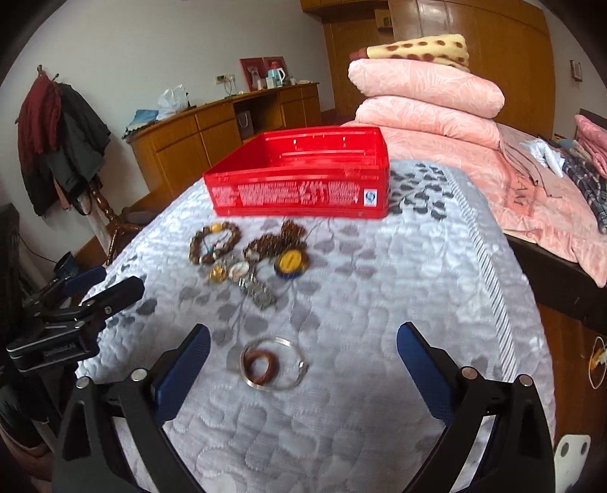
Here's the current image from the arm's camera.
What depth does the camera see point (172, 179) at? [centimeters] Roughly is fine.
139 cm
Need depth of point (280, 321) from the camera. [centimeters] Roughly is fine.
19 cm
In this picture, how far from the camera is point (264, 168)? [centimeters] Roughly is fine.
26 cm
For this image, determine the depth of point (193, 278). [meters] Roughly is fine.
0.24 m
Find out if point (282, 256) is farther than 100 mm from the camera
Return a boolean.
True
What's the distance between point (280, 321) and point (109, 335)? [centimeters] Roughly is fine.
21 cm
